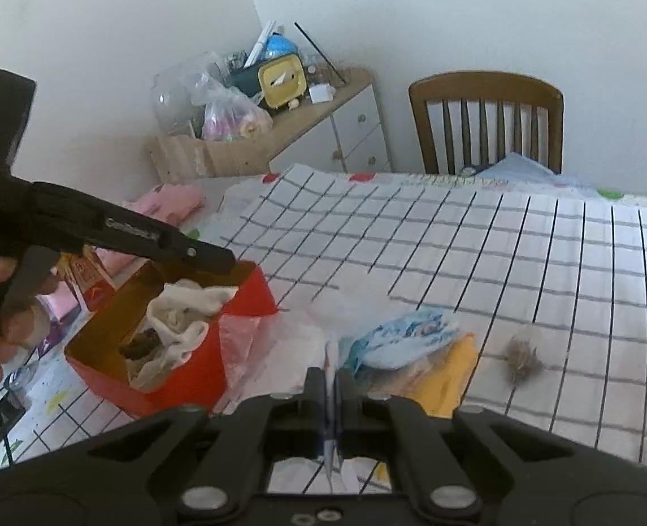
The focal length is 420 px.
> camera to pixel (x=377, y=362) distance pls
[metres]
0.306 metres
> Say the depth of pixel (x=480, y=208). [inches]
20.4 inches
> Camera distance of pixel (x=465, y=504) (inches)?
2.0 inches
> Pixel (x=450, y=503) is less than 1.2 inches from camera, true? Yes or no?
no
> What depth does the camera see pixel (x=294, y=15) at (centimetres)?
119.0 centimetres
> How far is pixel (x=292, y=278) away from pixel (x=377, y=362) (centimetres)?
22.0 centimetres
